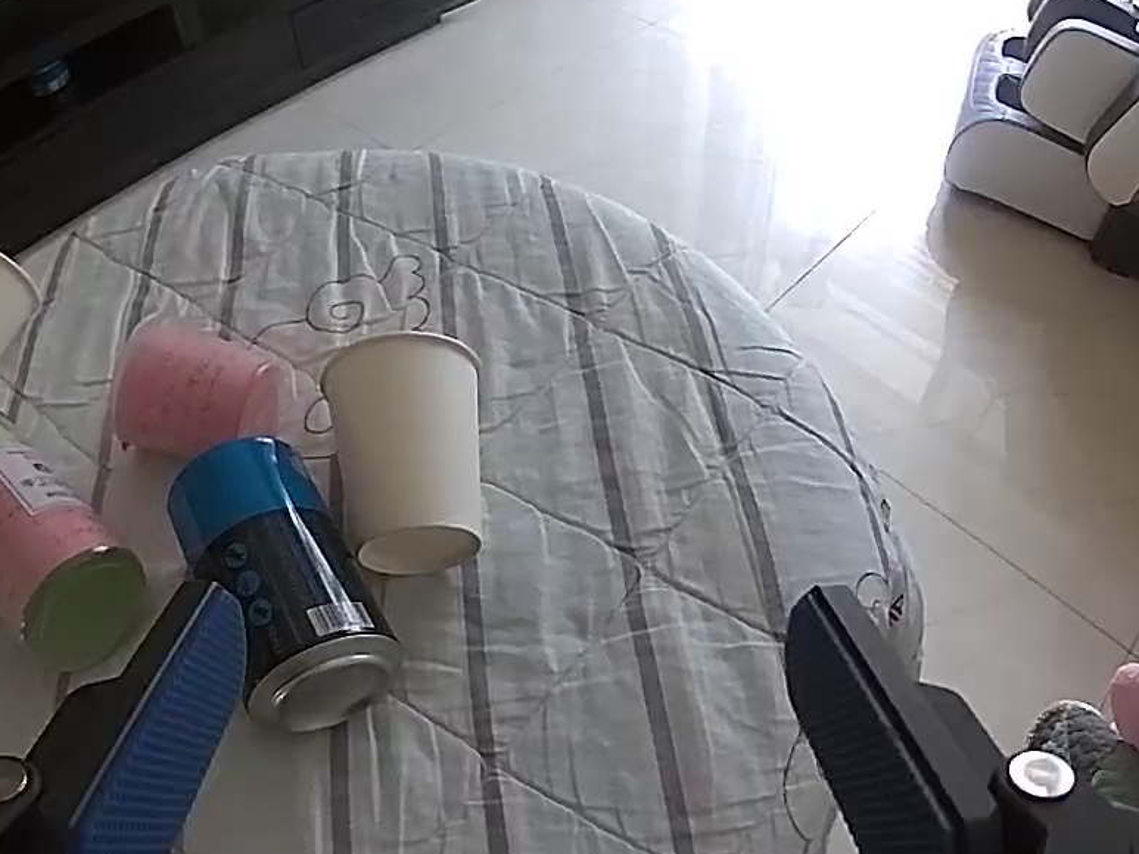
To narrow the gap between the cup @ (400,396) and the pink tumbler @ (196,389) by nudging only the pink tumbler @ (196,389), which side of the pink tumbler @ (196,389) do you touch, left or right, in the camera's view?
Left.
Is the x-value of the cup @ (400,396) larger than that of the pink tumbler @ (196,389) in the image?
Yes.
